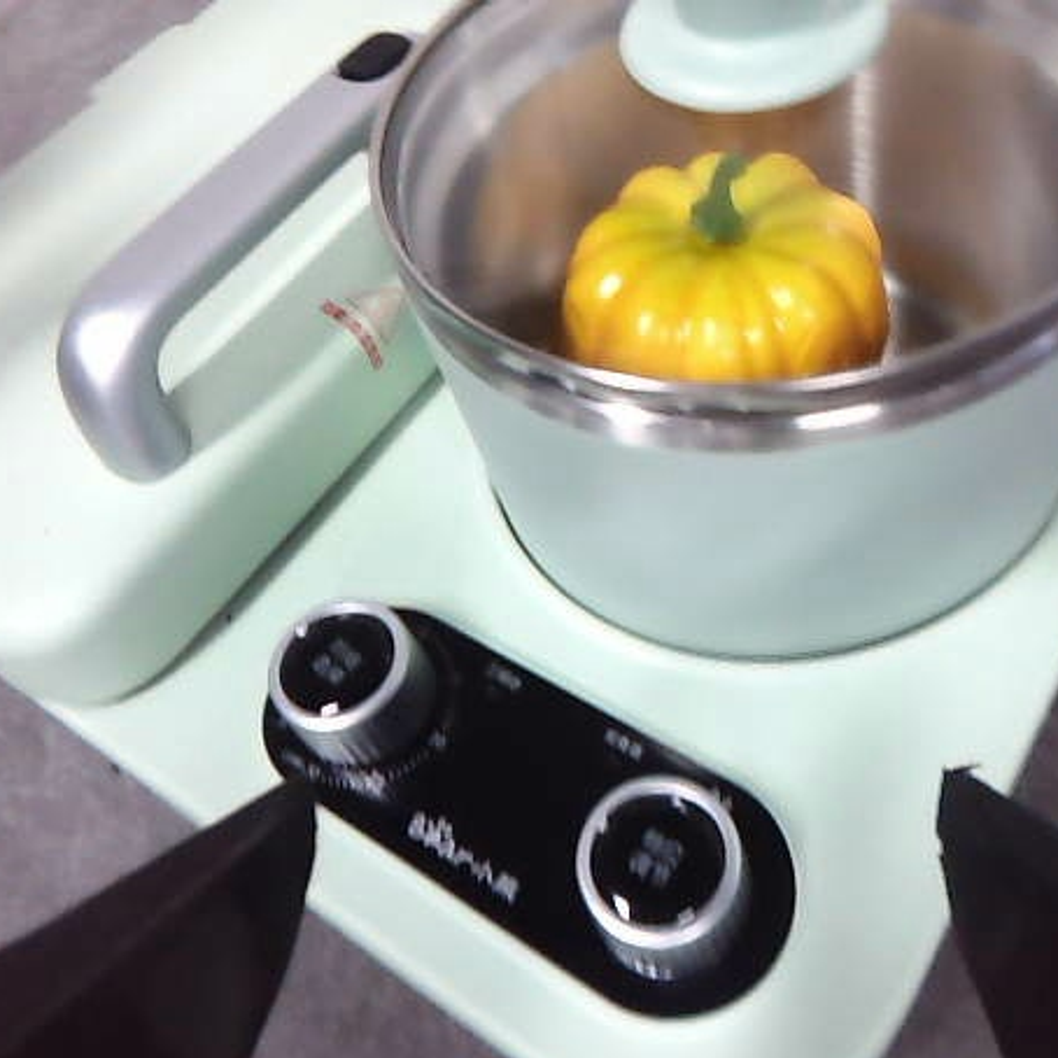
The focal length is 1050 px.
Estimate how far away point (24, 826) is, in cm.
30.9
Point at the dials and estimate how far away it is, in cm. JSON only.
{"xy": [623, 805], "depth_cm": 20.8}
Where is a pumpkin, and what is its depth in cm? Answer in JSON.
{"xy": [728, 266], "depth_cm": 23.7}
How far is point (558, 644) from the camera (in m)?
0.253
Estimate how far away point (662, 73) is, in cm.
19.3
